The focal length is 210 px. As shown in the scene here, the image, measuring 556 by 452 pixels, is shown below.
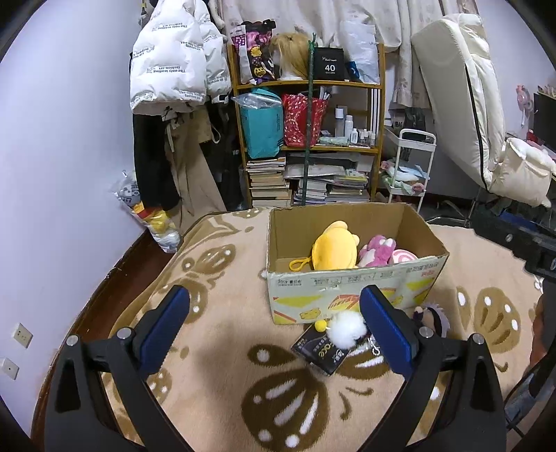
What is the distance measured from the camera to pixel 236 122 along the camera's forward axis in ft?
3.329

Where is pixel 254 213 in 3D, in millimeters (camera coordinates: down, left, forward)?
(-34, 54, 558)

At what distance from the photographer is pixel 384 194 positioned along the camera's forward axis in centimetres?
120.2

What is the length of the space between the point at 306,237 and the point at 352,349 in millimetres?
200

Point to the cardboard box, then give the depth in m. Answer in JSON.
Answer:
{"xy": [351, 278], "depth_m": 0.224}

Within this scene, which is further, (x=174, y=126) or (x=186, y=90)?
(x=174, y=126)

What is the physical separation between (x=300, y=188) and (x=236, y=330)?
930 millimetres

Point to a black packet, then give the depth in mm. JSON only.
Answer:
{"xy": [321, 353], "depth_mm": 227}

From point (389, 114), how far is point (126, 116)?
4.532 ft

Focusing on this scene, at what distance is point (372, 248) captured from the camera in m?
0.336

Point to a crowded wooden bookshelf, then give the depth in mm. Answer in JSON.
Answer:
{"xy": [309, 146], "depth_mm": 905}

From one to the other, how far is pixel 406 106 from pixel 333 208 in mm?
1016

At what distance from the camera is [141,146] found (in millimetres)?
752

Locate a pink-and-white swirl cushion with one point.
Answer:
(403, 257)

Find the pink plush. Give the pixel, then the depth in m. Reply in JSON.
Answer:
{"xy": [377, 251], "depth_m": 0.320}

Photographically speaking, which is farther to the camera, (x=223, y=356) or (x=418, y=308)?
(x=223, y=356)

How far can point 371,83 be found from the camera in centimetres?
73.9

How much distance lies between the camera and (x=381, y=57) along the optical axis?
64.4cm

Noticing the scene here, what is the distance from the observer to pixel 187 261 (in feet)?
1.415

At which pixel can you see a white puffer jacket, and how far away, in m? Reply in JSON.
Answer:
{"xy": [174, 66], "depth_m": 0.504}

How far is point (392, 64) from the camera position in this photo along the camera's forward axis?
819mm

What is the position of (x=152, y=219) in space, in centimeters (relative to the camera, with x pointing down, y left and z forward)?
(-3.8, 61.8, 95.7)

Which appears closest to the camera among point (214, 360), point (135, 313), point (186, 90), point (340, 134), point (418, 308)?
point (418, 308)
